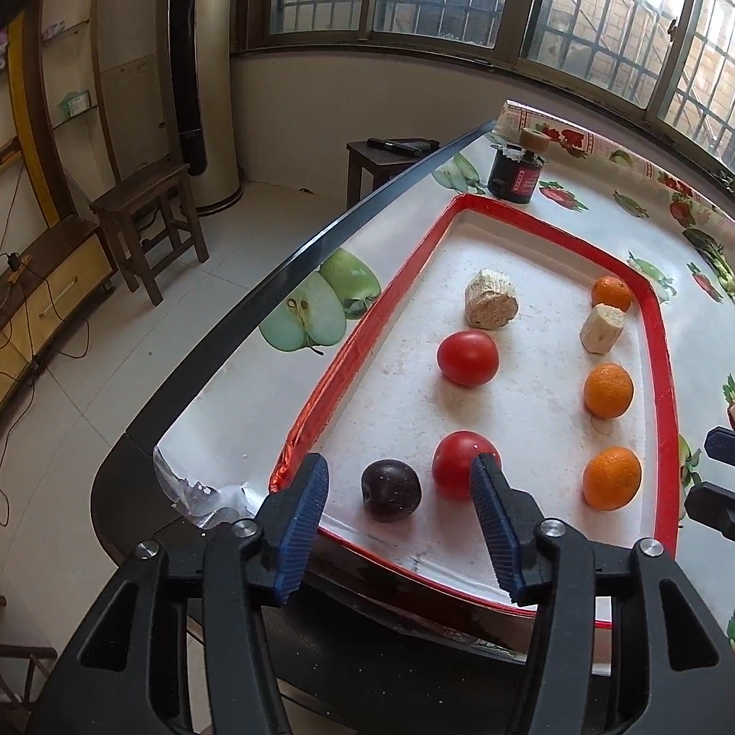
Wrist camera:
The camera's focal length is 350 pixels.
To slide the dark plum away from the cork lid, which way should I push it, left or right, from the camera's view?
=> left
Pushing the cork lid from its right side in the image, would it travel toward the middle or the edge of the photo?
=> the middle
